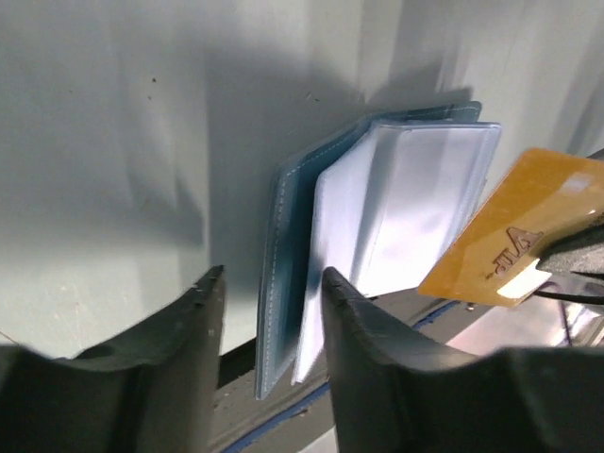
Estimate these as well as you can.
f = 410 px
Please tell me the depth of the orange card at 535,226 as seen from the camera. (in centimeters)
16.6 cm
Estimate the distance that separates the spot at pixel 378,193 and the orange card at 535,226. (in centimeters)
6.3 cm
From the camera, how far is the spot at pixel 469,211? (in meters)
0.219 m
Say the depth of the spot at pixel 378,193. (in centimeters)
18.8 cm
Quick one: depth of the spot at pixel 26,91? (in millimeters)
95 mm
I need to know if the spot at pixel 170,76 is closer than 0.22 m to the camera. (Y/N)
Y
